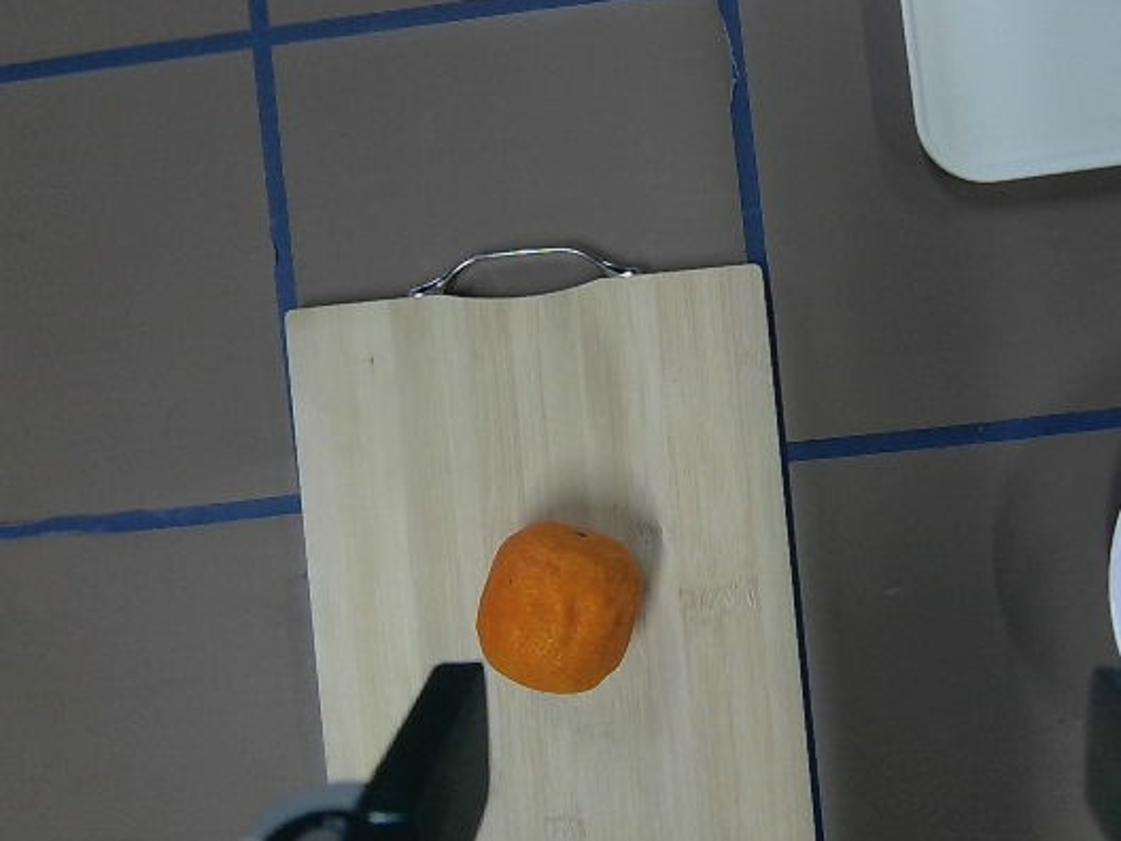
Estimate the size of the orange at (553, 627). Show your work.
Actual size: about 7.2 cm
Edge pixels: (536, 689), (580, 530)
Apparent size = sqrt((580 - 536)^2 + (689 - 530)^2) = 165 px
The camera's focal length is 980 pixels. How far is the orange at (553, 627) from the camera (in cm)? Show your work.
Distance from the camera = focal length * actual size / apparent size = 980 * 7.2 / 165 = 42.8 cm
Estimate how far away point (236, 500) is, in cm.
50.8
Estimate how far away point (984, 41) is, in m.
0.478
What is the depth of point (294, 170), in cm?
50.3
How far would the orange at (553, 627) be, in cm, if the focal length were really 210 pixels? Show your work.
Distance from the camera = focal length * actual size / apparent size = 210 * 7.2 / 165 = 9.2 cm
